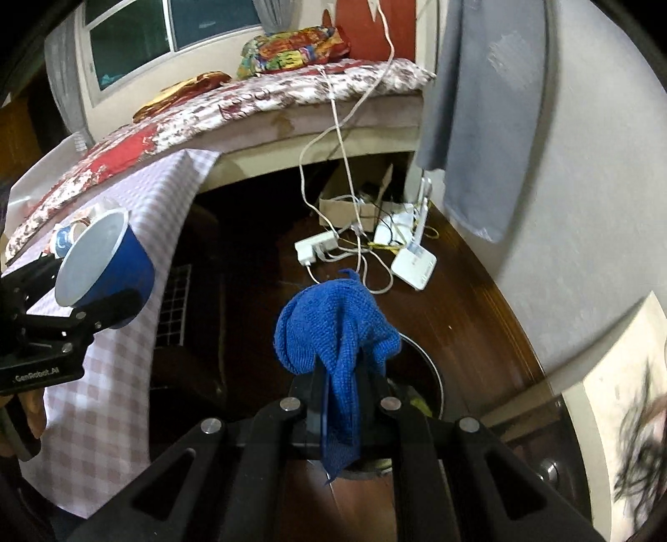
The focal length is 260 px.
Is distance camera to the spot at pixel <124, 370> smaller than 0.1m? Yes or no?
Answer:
No
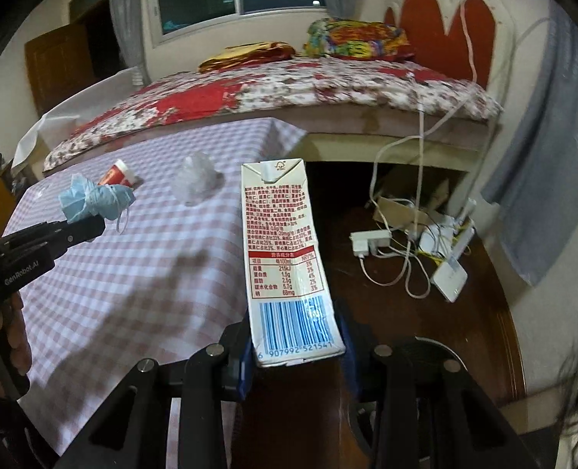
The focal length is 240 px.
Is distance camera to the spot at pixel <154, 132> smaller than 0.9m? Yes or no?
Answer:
Yes
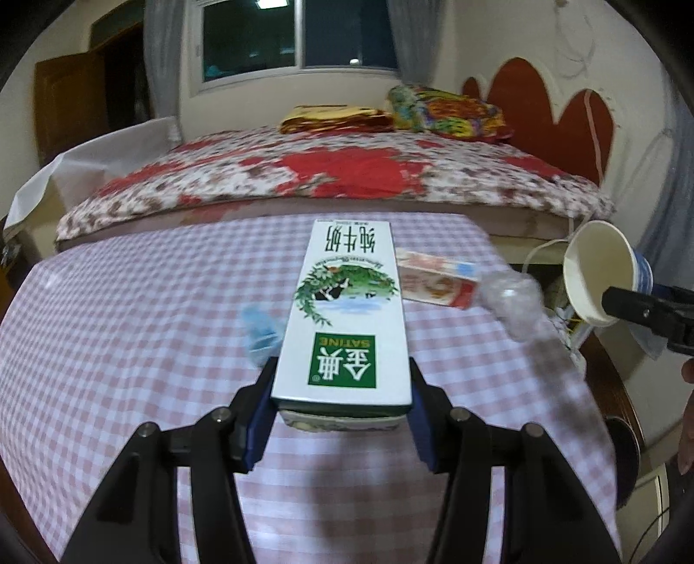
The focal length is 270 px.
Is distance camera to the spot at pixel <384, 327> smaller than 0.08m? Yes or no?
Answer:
No
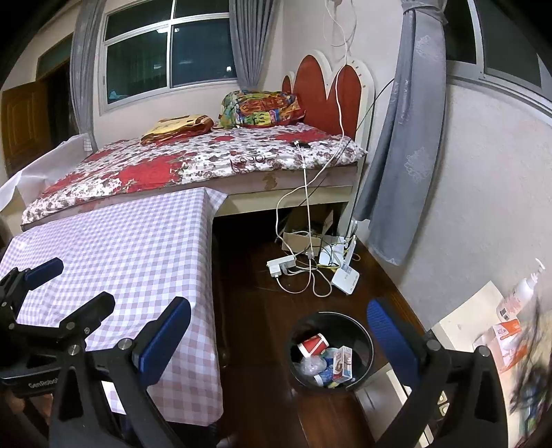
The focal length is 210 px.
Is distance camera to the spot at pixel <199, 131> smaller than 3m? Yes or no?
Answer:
Yes
